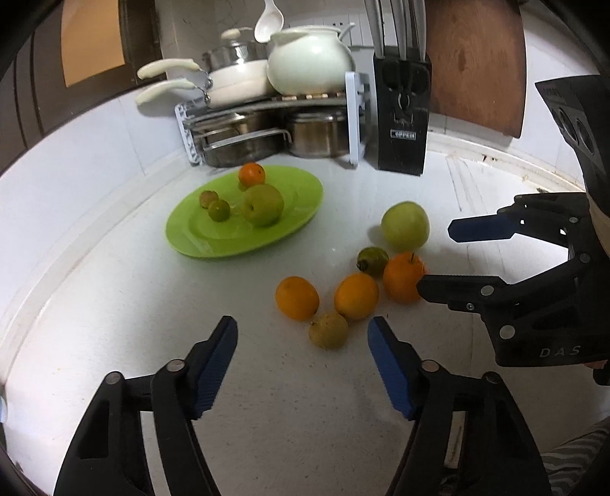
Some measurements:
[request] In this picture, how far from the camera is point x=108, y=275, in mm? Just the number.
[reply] 252
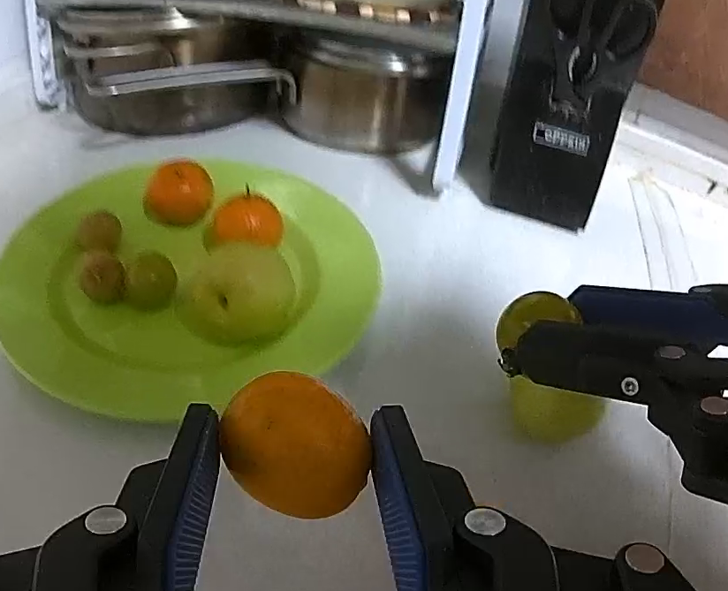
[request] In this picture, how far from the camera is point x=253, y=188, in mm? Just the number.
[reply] 354
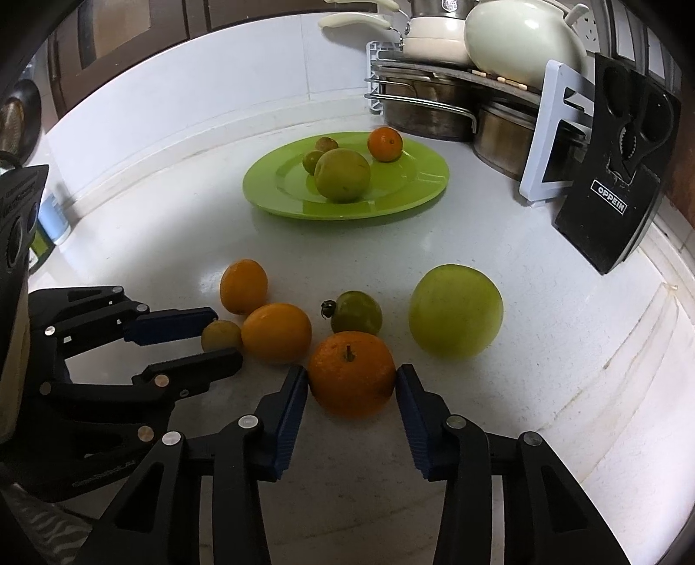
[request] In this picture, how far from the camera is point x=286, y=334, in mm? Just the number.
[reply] 126
